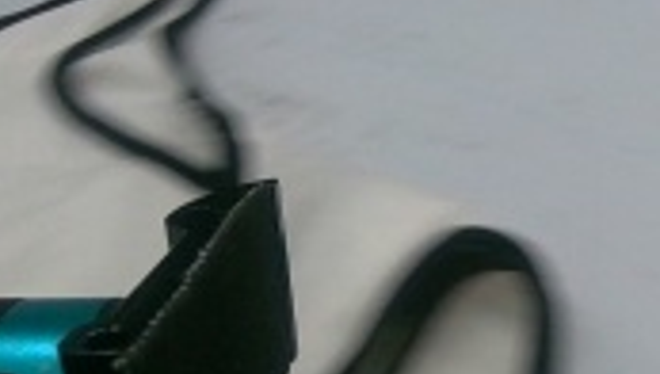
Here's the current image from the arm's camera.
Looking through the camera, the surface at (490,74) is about 0.29 m away.
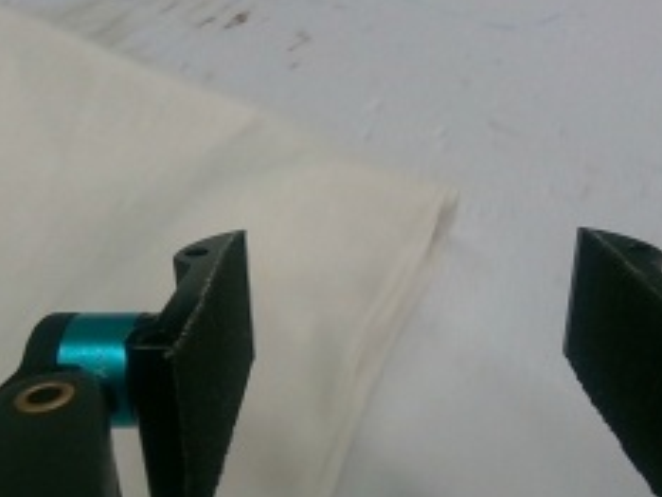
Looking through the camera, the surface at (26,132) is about 0.23 m away.
